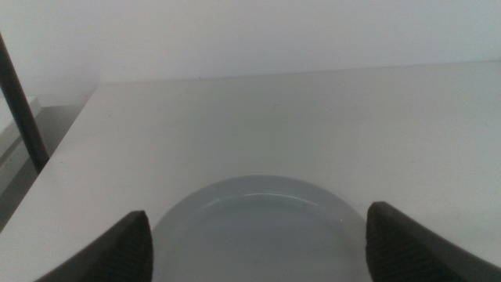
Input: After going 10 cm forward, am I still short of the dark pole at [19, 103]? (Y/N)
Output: Y
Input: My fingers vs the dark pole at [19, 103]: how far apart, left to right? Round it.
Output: 26 cm left or so.
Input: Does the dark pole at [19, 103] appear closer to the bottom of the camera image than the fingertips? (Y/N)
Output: N.
